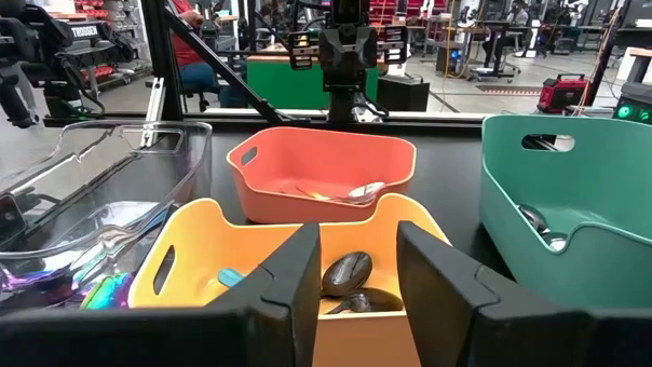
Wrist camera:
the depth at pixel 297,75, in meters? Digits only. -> 1.895
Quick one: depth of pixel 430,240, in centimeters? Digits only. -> 9.0
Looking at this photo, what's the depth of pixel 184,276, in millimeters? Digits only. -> 273
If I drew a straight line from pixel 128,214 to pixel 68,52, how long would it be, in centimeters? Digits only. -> 55.2
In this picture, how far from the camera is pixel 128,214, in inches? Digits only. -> 16.7
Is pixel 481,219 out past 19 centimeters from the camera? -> Yes.
